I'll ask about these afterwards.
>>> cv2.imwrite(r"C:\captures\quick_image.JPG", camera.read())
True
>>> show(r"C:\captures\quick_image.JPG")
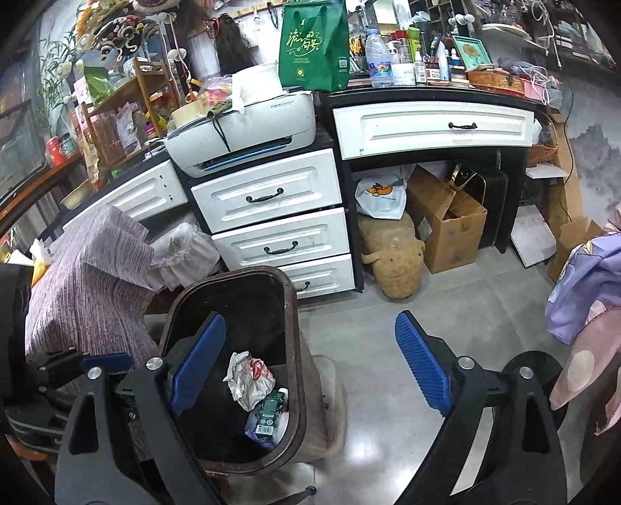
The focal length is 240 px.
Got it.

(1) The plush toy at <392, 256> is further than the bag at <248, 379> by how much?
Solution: approx. 36.9 centimetres
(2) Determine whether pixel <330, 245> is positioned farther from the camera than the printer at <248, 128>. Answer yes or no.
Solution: yes
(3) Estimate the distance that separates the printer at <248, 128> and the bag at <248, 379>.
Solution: approx. 57.1 centimetres
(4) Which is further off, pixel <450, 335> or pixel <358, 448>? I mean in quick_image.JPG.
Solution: pixel <450, 335>
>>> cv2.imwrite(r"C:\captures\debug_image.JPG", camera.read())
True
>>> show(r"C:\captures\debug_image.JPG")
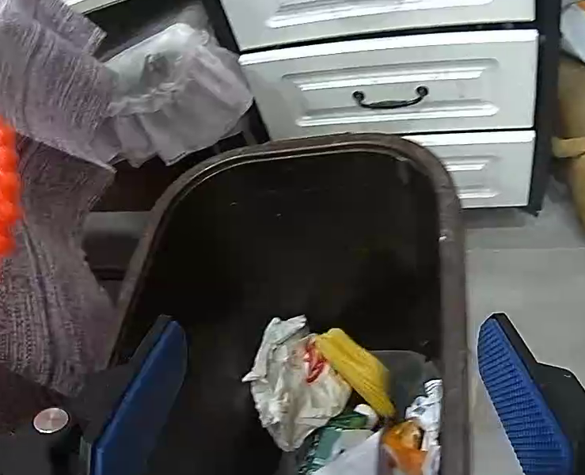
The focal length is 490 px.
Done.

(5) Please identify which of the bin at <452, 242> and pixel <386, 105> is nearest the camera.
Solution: the bin at <452, 242>
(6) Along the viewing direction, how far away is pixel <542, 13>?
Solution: approx. 53.9 centimetres
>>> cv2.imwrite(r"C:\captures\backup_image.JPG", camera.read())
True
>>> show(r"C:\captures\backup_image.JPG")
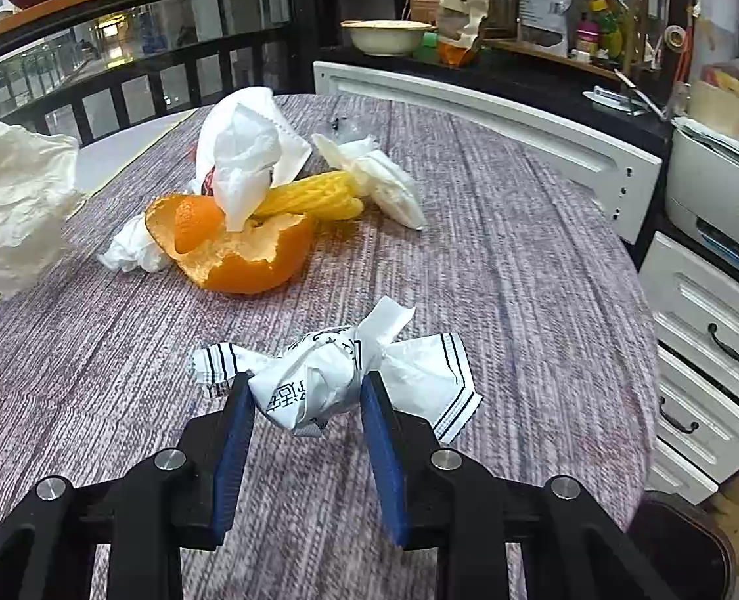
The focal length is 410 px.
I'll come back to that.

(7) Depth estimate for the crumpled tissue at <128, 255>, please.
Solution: approx. 25.0 centimetres
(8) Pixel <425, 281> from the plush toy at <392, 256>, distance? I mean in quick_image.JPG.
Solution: approx. 26.0 centimetres
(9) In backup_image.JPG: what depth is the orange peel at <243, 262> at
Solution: approx. 21.9 centimetres
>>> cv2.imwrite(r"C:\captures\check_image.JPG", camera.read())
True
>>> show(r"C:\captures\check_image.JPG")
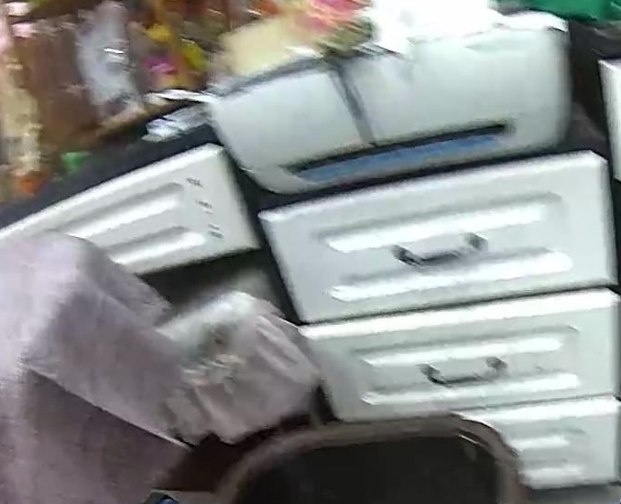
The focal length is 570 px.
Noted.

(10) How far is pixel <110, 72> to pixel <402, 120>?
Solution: approx. 62.7 centimetres
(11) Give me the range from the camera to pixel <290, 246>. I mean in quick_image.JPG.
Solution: approx. 77.3 centimetres
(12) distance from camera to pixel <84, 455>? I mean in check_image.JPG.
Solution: approx. 32.4 centimetres
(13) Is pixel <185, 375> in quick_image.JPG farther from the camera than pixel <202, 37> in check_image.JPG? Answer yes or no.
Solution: no
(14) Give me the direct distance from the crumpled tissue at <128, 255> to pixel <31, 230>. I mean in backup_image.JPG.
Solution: approx. 7.6 centimetres
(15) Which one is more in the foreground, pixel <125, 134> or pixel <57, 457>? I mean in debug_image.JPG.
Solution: pixel <57, 457>
